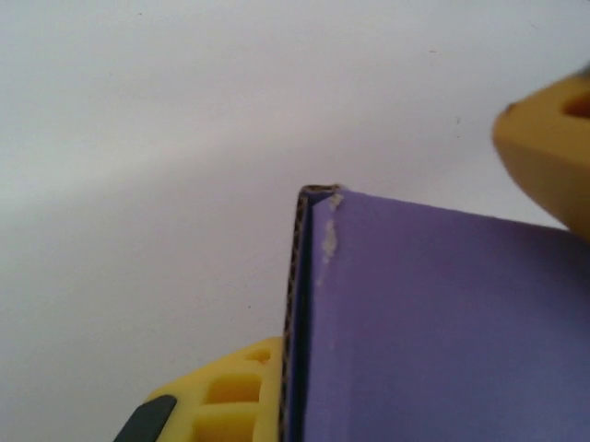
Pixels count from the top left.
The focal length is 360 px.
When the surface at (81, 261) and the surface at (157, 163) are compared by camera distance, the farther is the surface at (157, 163).
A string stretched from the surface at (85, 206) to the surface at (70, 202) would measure 0.7 centimeters.
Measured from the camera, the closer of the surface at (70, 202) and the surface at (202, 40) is the surface at (70, 202).
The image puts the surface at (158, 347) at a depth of 12.9 centimeters.
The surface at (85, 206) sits 16.1 centimeters from the camera.
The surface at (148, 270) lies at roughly 14.7 centimeters from the camera.
